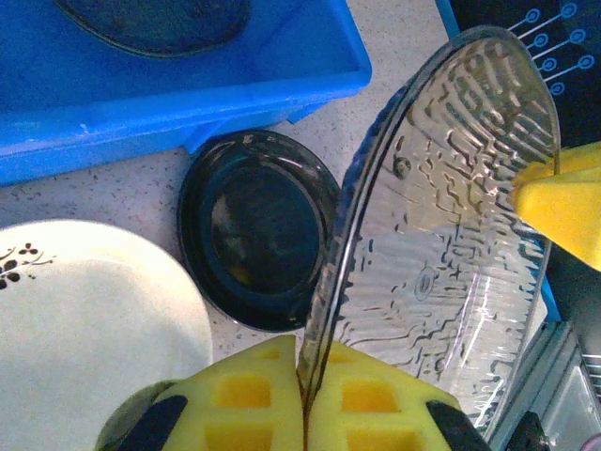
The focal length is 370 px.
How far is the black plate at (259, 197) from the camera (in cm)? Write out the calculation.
Actual span ≈ 14.1 cm
Opposite edges: (228, 315), (277, 133)
Span in the image = √((277 - 228)² + (315 - 133)²) = 188 px
Depth = focal length × actual span / span in the image = 370 × 14.1 / 188 = 27.8 cm
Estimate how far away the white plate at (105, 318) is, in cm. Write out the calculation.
Actual span ≈ 10.7 cm
Opposite edges: (106, 225), (106, 421)
Span in the image = 421 - 225 = 196 px
Depth = focal length × actual span / span in the image = 370 × 10.7 / 196 = 20.2 cm
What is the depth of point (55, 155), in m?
0.169
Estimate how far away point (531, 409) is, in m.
0.476
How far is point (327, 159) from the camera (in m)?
0.341
